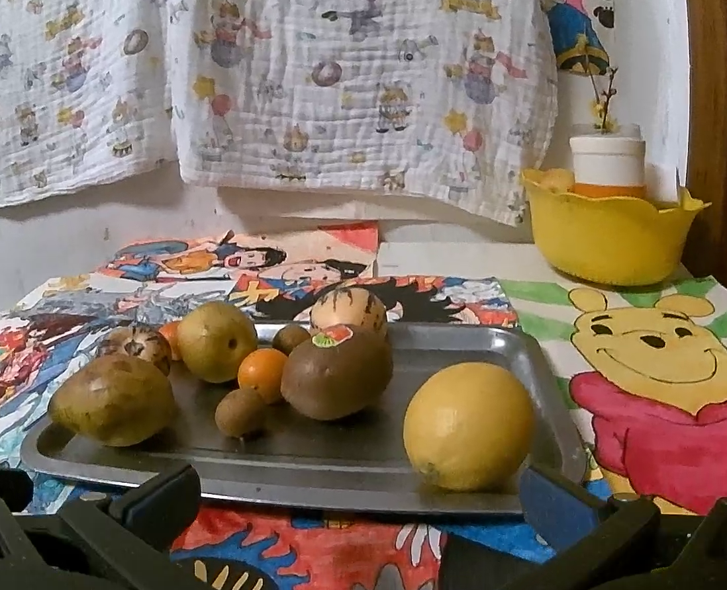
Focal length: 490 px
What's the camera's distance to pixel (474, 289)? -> Approximately 18.6 inches.
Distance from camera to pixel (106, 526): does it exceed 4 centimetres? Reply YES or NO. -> YES
